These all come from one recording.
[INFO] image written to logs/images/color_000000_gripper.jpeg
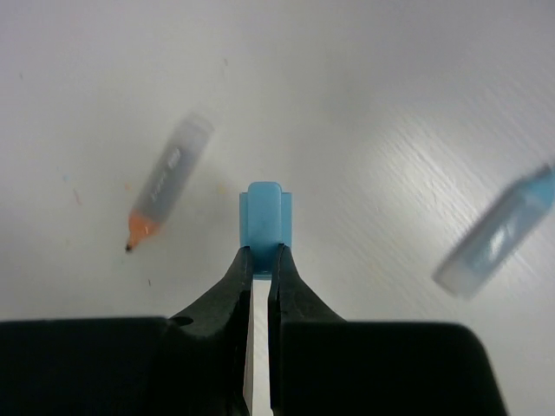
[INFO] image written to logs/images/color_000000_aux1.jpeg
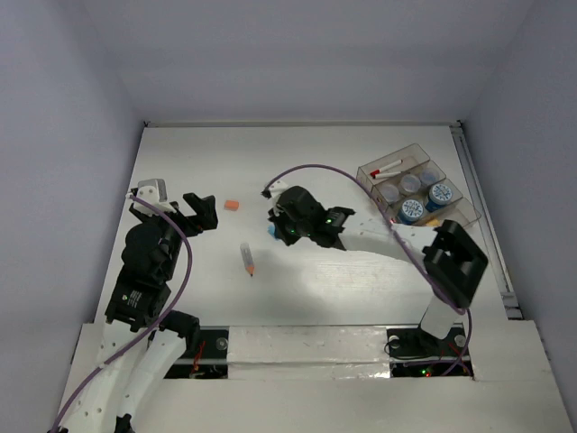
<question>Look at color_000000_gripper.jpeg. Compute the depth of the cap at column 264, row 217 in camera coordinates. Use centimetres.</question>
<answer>From the lens, the cap at column 264, row 217 is about 14.3 cm away.</answer>
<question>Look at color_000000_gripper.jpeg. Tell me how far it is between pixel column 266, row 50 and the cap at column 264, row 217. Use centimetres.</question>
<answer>As the crow flies, pixel column 266, row 50 to the cap at column 264, row 217 is 13.8 cm.</answer>
